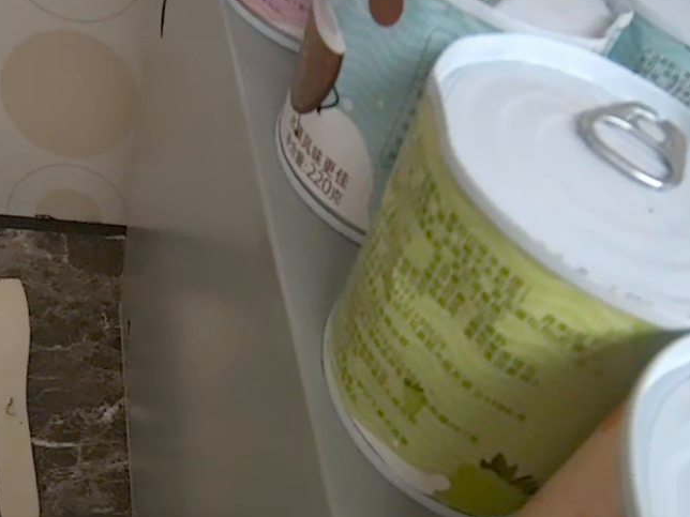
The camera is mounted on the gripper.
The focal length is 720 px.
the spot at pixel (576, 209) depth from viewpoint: 4.7 in
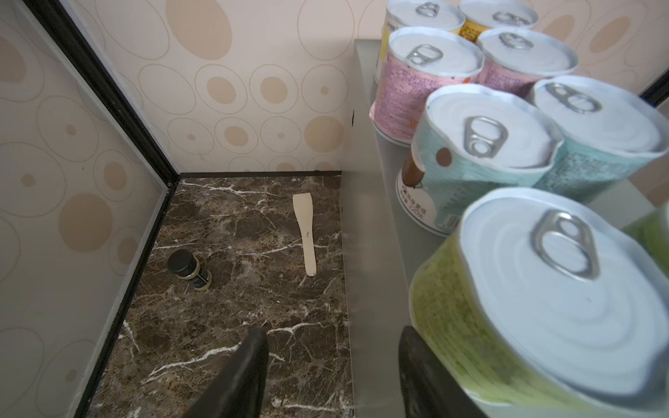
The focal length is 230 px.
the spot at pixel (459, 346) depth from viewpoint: 3.6 in
